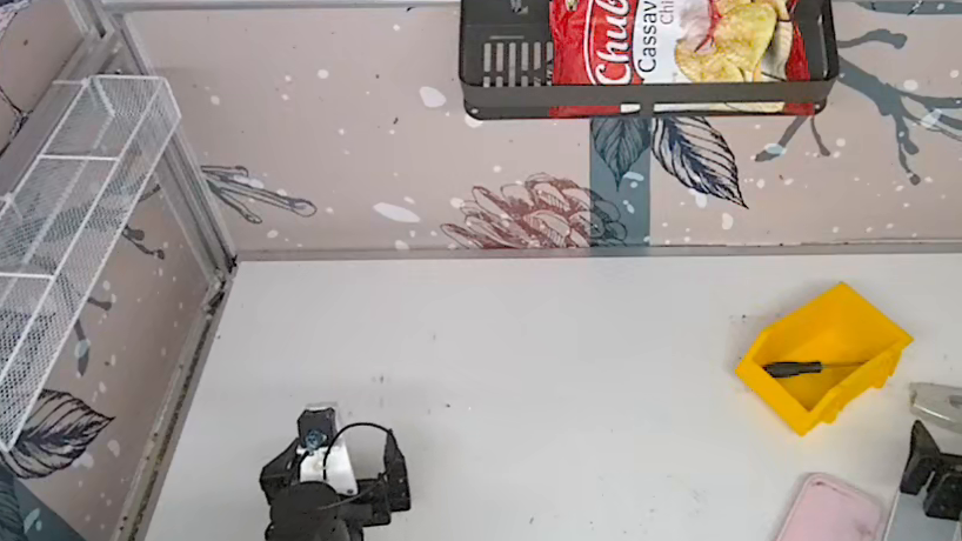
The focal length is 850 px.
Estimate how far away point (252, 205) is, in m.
1.210
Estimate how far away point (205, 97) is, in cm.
107.6
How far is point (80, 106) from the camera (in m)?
0.890
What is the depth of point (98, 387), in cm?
99.4
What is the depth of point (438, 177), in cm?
117.8
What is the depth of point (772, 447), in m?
1.025
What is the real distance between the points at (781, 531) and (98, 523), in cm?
77.8
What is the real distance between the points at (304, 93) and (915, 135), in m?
0.799
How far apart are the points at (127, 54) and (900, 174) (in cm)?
100.1
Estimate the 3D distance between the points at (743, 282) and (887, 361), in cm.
29.4
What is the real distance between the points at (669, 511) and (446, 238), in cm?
53.5
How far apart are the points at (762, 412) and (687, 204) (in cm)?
33.7
